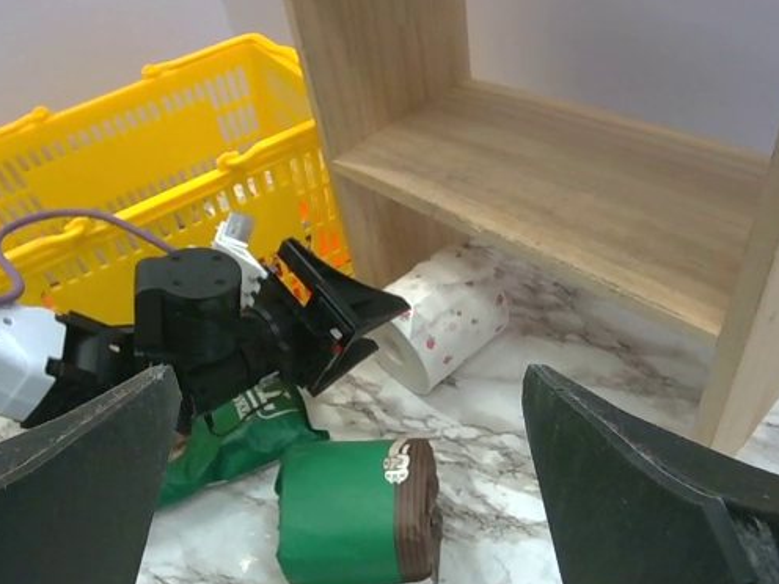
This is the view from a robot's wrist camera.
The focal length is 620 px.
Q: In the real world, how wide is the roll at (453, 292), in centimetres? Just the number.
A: 10.5
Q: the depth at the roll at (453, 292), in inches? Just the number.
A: 23.0
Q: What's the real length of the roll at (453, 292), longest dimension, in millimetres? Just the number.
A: 154
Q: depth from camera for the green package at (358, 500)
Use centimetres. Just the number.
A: 45.1
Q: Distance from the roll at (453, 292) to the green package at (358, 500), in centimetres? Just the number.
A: 22.0
